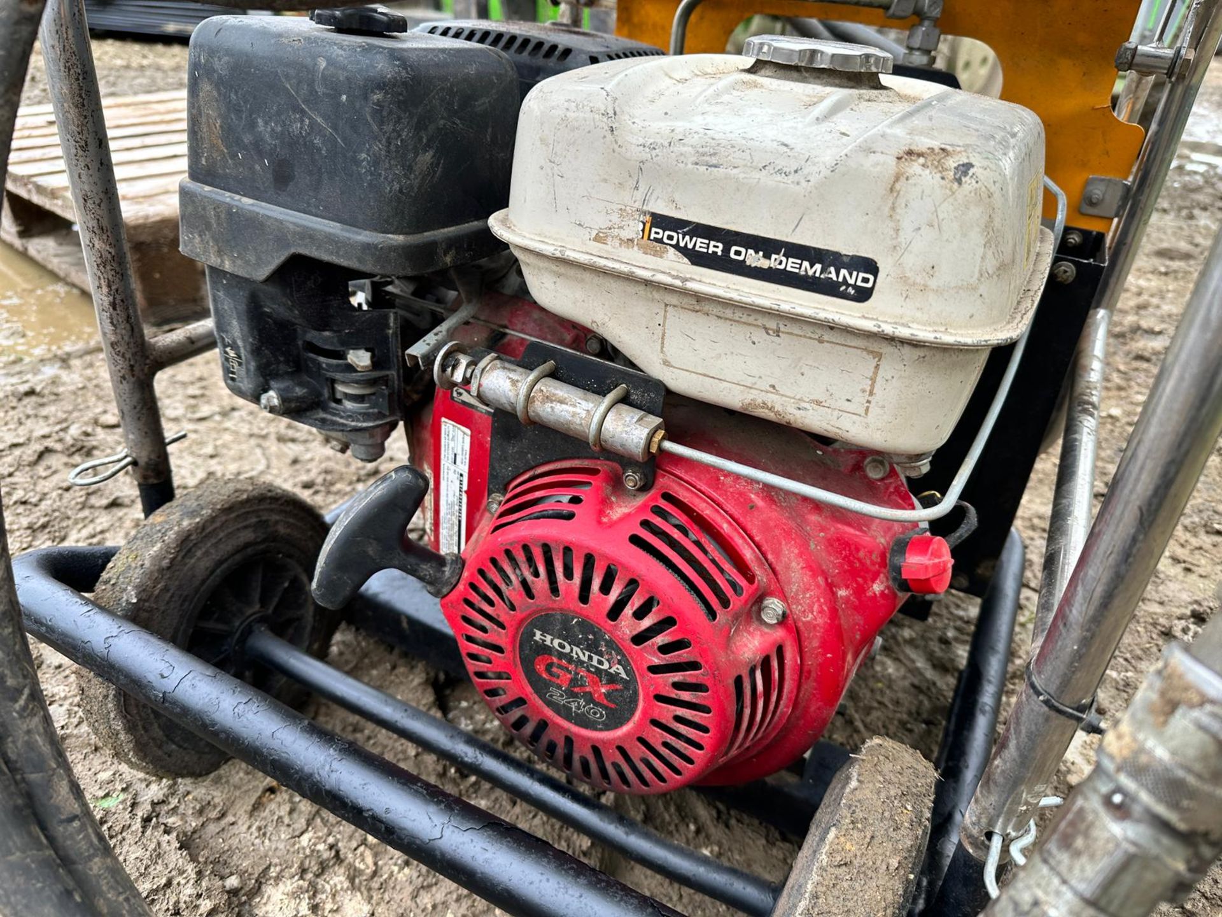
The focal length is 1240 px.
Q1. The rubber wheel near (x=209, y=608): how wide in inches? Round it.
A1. Around 8 inches, I'd say.

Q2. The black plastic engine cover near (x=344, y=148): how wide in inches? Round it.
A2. Around 7 inches, I'd say.

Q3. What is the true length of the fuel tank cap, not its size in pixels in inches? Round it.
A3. 3 inches or so.

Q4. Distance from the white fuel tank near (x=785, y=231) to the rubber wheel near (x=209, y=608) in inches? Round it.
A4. That's roughly 19 inches.

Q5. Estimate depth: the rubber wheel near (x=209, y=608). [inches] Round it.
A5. The rubber wheel near (x=209, y=608) sits about 32 inches away.

